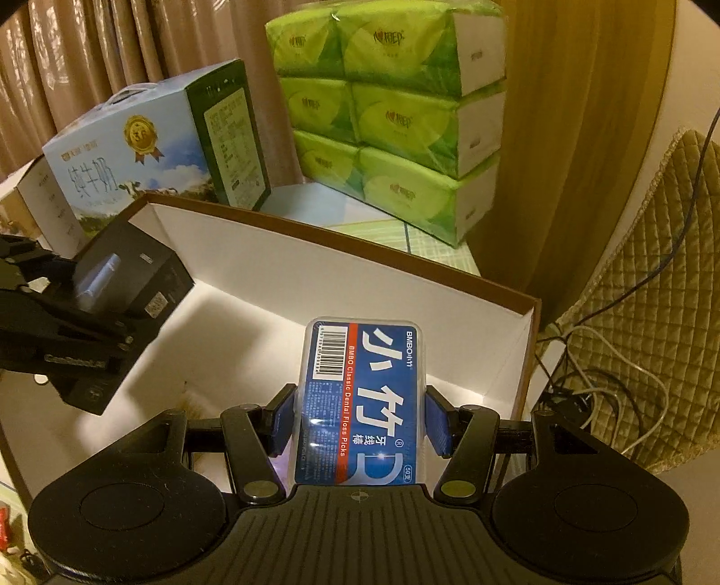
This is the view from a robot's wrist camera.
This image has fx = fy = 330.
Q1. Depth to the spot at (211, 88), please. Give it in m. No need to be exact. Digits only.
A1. 0.25

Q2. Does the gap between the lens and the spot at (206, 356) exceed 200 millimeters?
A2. Yes

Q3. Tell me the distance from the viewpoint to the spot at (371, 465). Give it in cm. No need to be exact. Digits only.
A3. 11

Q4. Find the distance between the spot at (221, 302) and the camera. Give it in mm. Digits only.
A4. 322

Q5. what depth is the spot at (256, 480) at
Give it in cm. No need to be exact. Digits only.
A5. 6

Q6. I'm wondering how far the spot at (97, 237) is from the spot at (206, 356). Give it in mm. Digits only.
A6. 152

